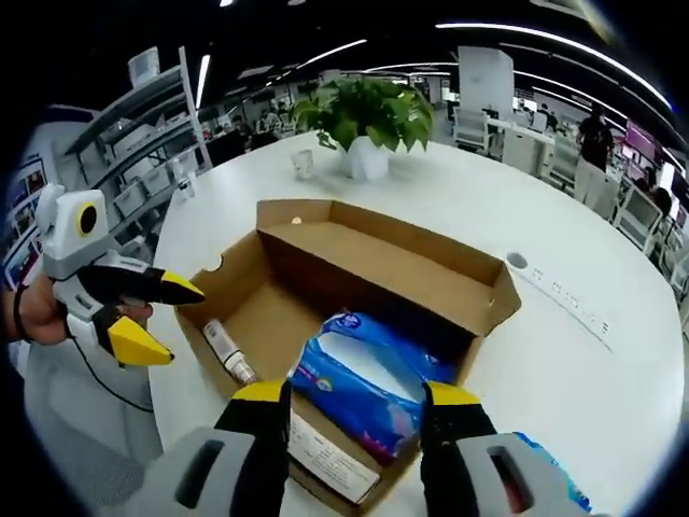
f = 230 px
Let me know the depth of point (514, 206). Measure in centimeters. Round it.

45cm

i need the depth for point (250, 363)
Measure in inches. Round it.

9in

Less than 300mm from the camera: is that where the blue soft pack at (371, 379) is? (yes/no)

yes

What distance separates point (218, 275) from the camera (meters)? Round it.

0.26m

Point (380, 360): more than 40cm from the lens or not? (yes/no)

no

